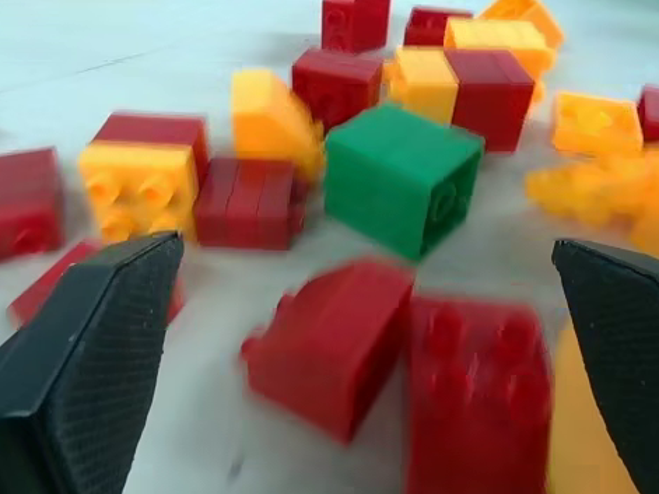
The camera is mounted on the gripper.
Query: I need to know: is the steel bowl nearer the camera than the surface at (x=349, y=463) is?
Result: Not in frame
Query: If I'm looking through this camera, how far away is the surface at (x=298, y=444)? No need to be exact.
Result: 13cm
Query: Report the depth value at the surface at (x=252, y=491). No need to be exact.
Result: 12cm
